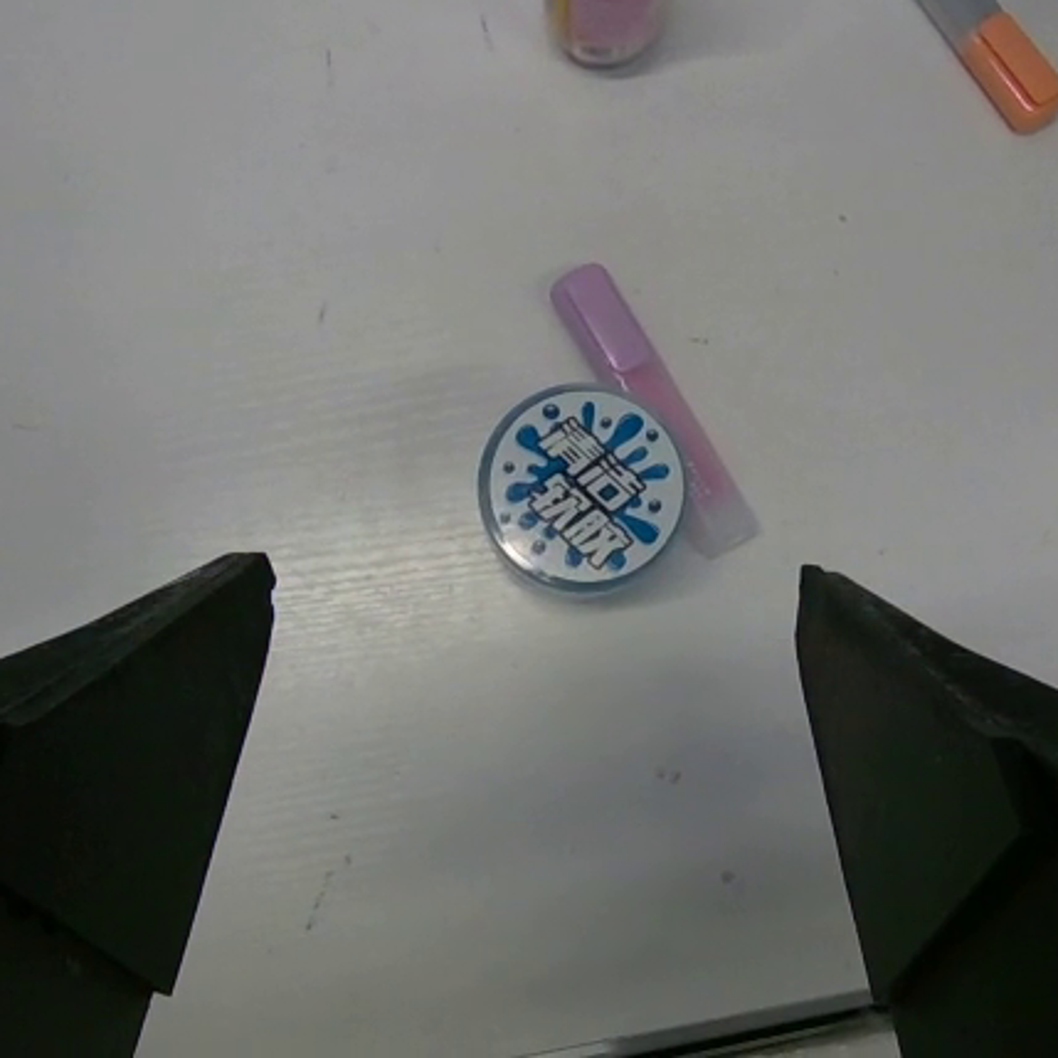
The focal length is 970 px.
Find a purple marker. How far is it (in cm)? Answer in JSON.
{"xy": [625, 361], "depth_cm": 35.2}
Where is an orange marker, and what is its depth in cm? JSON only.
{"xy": [1014, 72], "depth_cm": 37.7}
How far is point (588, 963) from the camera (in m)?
0.332
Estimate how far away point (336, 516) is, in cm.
35.4
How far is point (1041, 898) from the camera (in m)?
0.071
